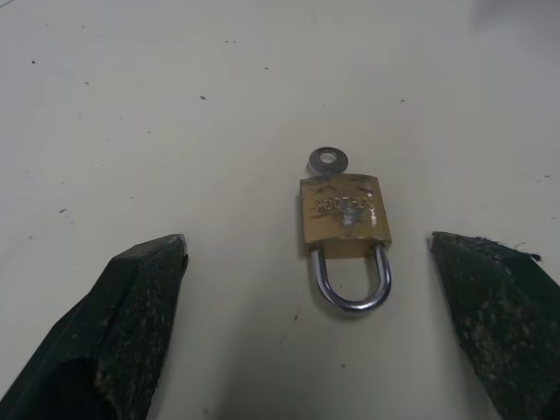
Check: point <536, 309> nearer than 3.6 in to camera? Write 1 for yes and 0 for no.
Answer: 1
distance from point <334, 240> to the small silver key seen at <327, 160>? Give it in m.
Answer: Approx. 0.036 m
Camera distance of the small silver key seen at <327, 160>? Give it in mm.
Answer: Approx. 121 mm
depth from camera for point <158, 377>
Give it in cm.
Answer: Approx. 8.0 cm
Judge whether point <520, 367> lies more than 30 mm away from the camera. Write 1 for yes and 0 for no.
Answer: 1
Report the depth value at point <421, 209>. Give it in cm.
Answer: Approx. 11.1 cm
